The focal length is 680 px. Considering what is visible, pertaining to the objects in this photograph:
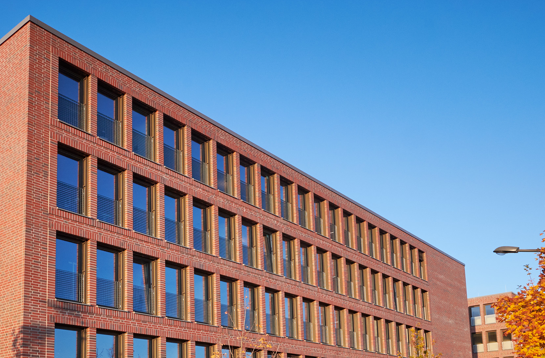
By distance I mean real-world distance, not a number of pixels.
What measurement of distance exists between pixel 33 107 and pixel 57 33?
125 inches

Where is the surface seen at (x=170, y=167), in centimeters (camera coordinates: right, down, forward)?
(-420, -45, 2797)

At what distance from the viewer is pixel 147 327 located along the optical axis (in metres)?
24.0

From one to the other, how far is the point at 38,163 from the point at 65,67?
436cm

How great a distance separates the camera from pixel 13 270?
20.5 meters

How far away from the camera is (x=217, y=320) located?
27674 millimetres

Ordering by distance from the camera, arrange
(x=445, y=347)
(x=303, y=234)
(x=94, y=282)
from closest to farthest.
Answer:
(x=94, y=282) → (x=303, y=234) → (x=445, y=347)

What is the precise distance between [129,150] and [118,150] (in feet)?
2.04

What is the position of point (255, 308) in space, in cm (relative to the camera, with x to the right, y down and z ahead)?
(-77, 592, 3079)

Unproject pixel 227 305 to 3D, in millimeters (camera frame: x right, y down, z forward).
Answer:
(-1967, 5495, 29132)

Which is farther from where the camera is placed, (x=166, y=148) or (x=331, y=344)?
(x=331, y=344)

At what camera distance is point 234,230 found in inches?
1204

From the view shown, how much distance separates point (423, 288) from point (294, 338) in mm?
19724

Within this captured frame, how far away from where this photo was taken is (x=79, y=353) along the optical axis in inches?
853

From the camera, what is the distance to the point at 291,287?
33.4 m

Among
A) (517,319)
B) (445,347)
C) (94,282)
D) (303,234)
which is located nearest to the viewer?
(517,319)

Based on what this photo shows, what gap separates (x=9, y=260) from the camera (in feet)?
68.2

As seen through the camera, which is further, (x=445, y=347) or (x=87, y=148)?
(x=445, y=347)

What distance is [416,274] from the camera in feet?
163

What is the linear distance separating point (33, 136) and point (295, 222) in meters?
16.7

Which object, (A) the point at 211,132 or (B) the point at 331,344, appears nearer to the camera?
(A) the point at 211,132

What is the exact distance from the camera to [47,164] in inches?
864

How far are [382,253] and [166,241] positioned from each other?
22.3m
